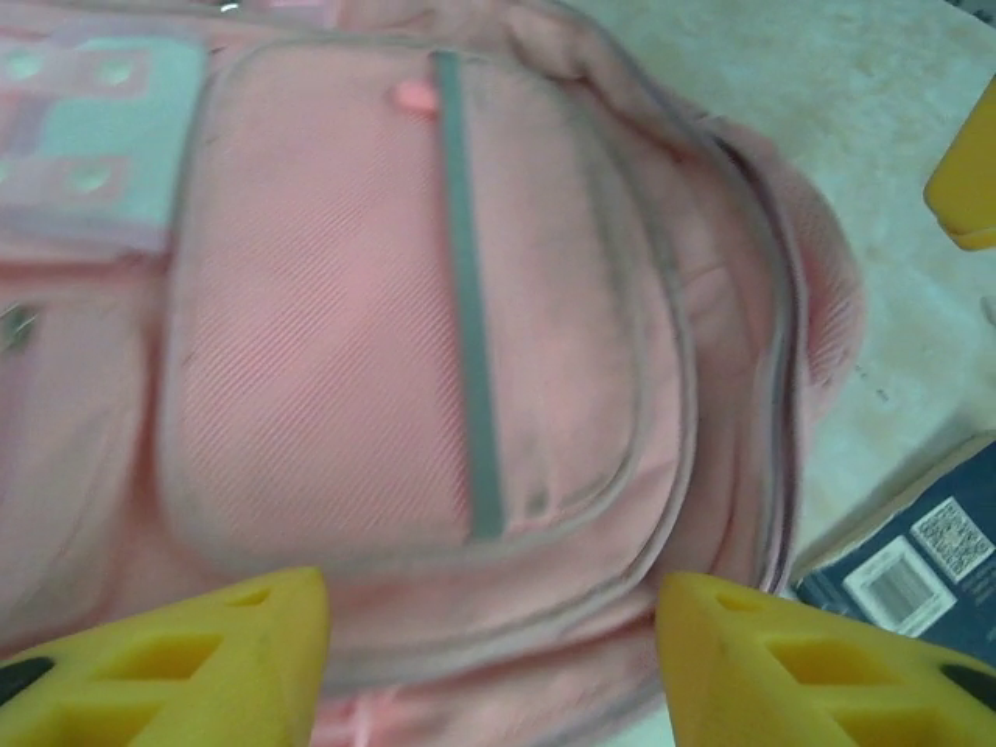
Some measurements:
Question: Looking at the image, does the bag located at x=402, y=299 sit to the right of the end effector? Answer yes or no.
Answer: No.

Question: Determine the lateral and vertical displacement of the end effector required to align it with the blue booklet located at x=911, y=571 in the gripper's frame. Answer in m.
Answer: Move the gripper 0.162 metres right and 0.098 metres down.

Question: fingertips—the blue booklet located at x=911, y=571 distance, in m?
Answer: It's 0.219 metres.

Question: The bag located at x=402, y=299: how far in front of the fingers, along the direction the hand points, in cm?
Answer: 12.0 centimetres ahead.

